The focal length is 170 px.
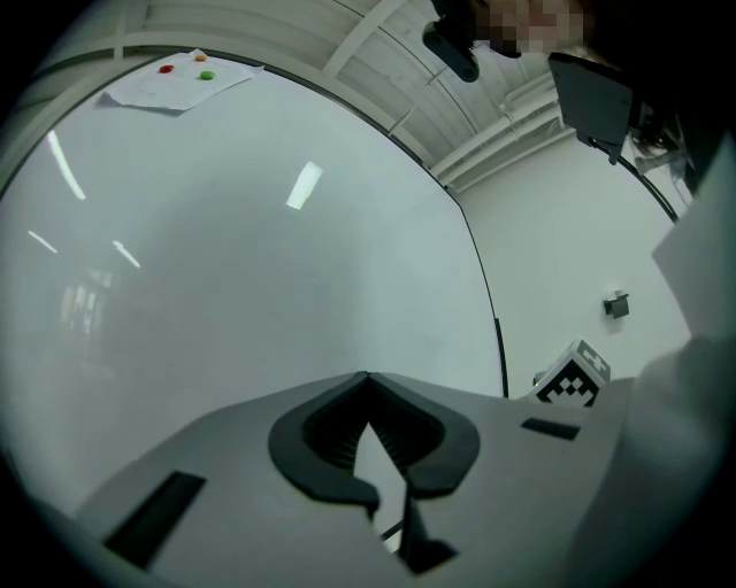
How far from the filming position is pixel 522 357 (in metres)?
1.048

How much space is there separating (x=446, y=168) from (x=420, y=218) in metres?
1.675

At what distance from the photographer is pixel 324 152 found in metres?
0.238

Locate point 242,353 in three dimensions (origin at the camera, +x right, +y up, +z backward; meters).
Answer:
(-0.097, -0.047, -0.113)

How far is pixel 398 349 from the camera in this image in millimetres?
222

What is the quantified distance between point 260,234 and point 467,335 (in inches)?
17.82

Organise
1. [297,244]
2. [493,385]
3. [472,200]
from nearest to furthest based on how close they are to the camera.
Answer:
[297,244] < [493,385] < [472,200]

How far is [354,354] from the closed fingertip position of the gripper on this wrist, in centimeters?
7.2

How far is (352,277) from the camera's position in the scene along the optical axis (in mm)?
204

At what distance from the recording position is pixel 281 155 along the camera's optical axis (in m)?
0.181

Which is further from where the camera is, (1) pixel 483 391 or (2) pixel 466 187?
(2) pixel 466 187

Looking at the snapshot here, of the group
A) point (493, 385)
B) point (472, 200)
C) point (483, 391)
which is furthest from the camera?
point (472, 200)

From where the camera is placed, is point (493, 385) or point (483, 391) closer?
point (483, 391)

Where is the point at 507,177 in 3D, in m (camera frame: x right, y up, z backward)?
(1.383, 1.137, -1.248)

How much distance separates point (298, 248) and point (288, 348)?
0.098m

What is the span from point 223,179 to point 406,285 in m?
0.274

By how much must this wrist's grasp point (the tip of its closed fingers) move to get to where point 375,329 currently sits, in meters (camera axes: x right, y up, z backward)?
(0.001, 0.009, -0.095)

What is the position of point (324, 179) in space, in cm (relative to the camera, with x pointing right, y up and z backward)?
(-6.1, 16.1, -22.0)

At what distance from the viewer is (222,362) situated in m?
0.102

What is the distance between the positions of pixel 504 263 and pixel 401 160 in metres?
1.357

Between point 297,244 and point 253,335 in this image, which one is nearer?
point 253,335

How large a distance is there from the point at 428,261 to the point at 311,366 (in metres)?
0.298

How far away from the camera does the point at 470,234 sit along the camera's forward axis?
28.85 inches

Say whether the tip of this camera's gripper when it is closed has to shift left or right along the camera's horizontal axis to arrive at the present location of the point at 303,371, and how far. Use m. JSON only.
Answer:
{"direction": "left", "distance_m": 0.065}

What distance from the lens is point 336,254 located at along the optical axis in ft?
0.649

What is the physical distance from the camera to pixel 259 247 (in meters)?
0.142

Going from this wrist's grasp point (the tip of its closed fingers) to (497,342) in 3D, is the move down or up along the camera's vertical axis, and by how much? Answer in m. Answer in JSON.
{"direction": "down", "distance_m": 0.144}
